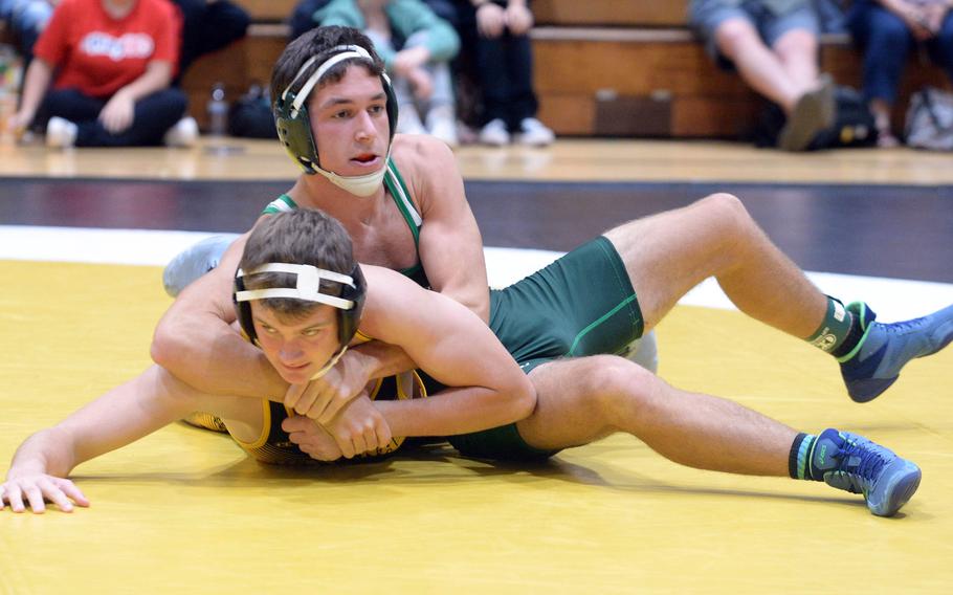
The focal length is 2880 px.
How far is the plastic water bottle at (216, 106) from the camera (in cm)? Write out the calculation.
Edges: (217, 83), (217, 136)
True size ≈ 33.2 cm
Size in pixels = 136 - 83 = 53 px
Distance from the camera = focal length * true size / size in pixels = 2880 * 33.2 / 53 = 1804.1 cm
